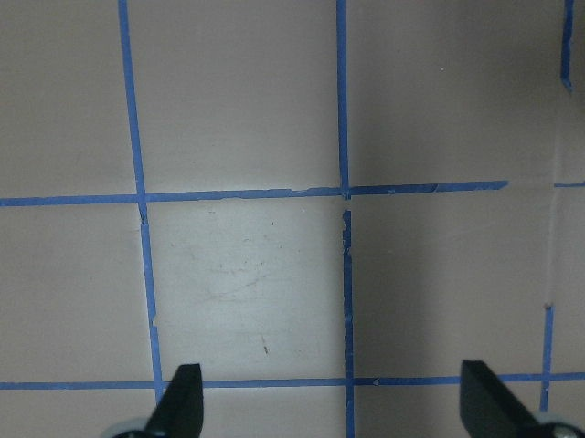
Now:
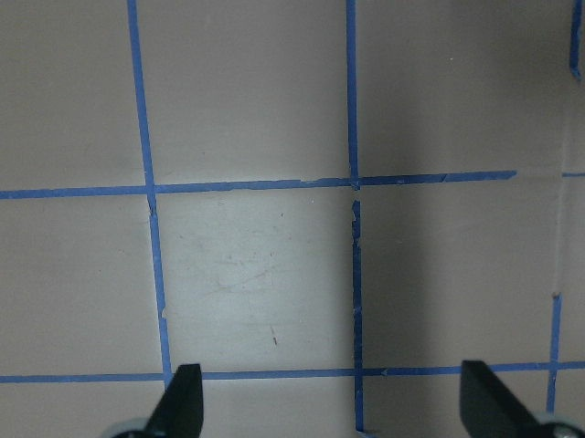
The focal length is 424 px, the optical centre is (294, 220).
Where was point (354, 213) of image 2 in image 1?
[344, 223]
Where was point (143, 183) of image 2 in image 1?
[135, 192]
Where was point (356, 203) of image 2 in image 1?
[347, 212]
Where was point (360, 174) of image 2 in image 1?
[351, 184]
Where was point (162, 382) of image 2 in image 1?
[153, 390]
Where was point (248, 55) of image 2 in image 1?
[239, 64]
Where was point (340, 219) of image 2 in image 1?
[331, 228]
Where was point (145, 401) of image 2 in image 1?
[136, 409]
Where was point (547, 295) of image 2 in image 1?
[540, 305]
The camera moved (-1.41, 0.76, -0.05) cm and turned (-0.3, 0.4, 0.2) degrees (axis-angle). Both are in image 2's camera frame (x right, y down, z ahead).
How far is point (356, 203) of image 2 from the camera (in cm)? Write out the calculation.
Same point in image 1: (347, 212)
Lens distortion: small
Without the rotation = (347, 212) rotated by (0.3, -0.4, -0.2) degrees = (344, 210)
Disparity in x = 344 - 356 = -12 px
Pixels from centre = 344 - 294 = 50 px
Depth = (focal length * move right - pixels from centre * move ahead) / disparity = (424 * (-1.41) - 50 * (-0.05)) / (-12) = (-597.84 - (-2.5)) / (-12) = -595.34 / (-12) = 49.6 cm
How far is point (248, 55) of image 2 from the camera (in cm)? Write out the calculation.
Same point in image 1: (239, 64)
Lens distortion: small
Without the rotation = (239, 64) rotated by (0.3, -0.4, -0.2) degrees = (235, 62)
Disparity in x = 235 - 248 = -13 px
Pixels from centre = 235 - 294 = -59 px
Depth = (focal length * move right - pixels from centre * move ahead) / disparity = (424 * (-1.41) - (-59) * (-0.05)) / (-13) = (-597.84 - 2.95) / (-13) = -600.79 / (-13) = 46.2 cm
